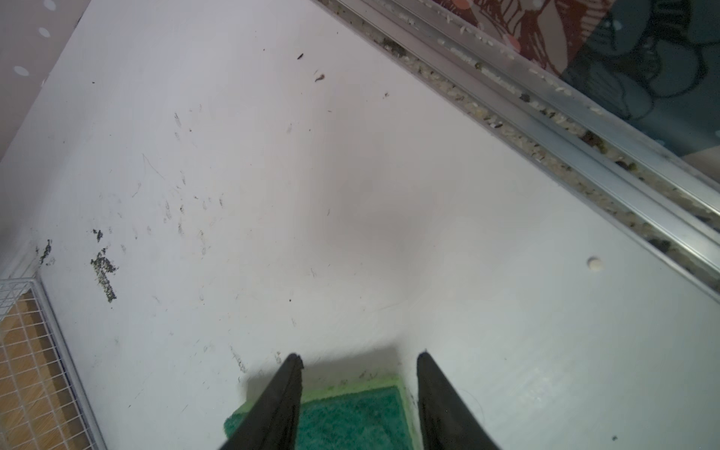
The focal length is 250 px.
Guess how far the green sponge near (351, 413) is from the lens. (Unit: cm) 13.7 cm
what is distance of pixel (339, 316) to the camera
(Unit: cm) 16.5 cm
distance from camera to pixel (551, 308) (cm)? 13.3 cm
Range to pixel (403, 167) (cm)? 16.0 cm
